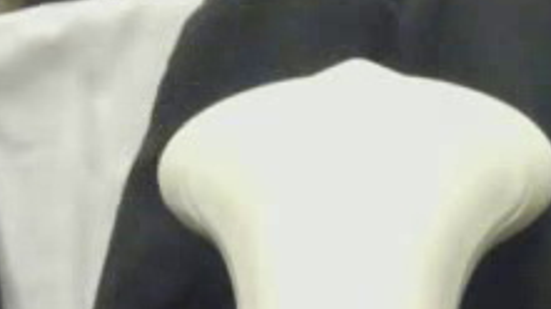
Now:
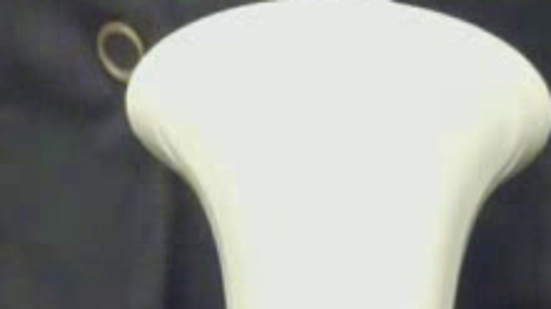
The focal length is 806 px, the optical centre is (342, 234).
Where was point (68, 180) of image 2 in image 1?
out of view
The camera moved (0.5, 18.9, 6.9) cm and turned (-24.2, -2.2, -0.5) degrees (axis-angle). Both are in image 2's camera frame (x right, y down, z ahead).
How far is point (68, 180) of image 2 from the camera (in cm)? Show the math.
Same point in image 1: out of view, so can't triangulate
Depth by eye ≈ 30.2 cm
